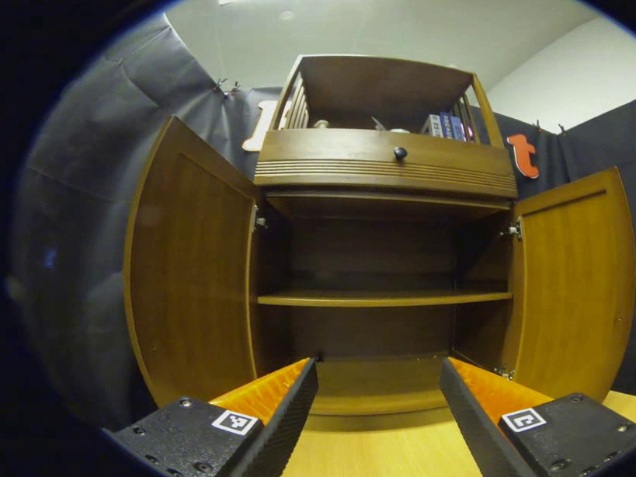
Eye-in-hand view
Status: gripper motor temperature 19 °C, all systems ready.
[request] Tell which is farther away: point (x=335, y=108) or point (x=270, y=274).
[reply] point (x=335, y=108)
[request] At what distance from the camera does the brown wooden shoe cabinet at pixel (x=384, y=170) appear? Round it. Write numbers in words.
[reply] sixteen inches
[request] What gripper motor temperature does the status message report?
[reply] The reported gripper motor temperature is 19 °C.
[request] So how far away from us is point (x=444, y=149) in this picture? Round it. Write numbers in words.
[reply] sixteen inches
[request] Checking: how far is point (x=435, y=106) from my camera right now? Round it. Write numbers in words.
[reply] twenty-eight inches
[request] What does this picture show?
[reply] A wooden cabinet with both doors open and empty shelves inside, seen between the two jaws of a gripper.
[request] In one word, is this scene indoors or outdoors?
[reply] Indoors
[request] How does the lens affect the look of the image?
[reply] Wide-angle, fisheye-like distortion with dark corners.
